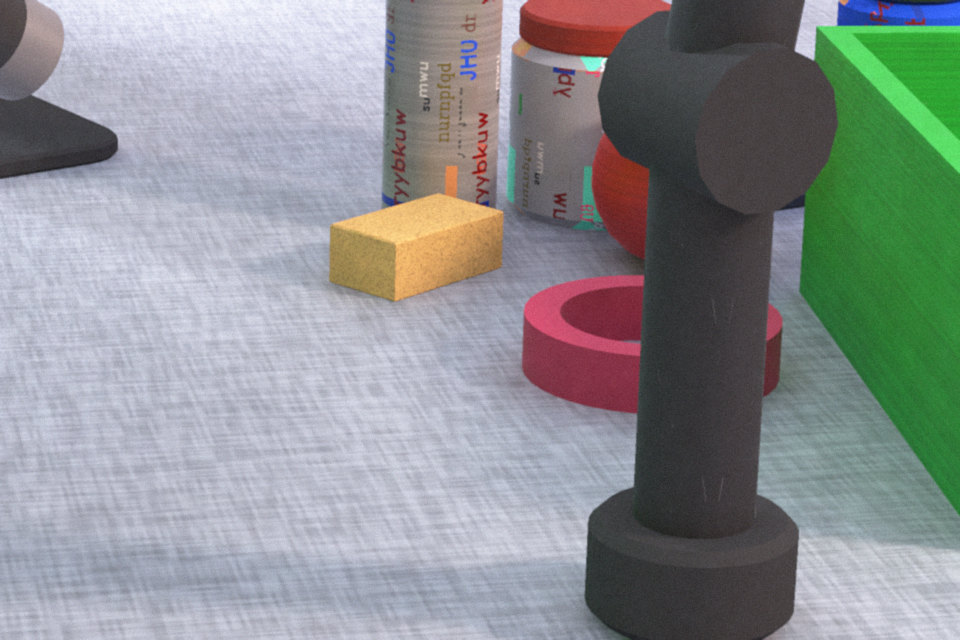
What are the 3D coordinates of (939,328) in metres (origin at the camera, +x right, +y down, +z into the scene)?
(0.171, 0.003, 1.210)

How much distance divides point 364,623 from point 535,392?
0.240 metres

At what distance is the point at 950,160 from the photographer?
119.8cm

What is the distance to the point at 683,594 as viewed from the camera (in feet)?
3.465

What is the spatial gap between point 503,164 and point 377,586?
53.7 centimetres

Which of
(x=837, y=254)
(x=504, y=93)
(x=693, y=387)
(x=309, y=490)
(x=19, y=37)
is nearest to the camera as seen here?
(x=19, y=37)

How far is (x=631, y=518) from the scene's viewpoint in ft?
3.546

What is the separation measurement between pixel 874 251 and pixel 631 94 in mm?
293

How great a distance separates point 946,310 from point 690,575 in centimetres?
19.9

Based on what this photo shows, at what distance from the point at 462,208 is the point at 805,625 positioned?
0.406 metres

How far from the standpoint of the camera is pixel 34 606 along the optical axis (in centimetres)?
108.4

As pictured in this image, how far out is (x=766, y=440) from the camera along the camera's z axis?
1.255m

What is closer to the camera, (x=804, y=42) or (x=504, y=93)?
(x=504, y=93)

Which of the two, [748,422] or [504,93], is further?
[504,93]

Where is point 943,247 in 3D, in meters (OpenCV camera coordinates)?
(0.172, -0.027, 1.203)

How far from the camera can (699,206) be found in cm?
103.0

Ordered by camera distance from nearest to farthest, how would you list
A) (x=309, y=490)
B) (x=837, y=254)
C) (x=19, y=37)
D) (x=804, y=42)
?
(x=19, y=37) < (x=309, y=490) < (x=837, y=254) < (x=804, y=42)

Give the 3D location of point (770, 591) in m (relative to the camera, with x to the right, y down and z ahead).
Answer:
(0.095, 0.089, 1.066)

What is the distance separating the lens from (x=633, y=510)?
1082 millimetres

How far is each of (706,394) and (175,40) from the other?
2.784 ft

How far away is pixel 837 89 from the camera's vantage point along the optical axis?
1.361m

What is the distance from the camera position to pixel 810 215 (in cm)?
141.2
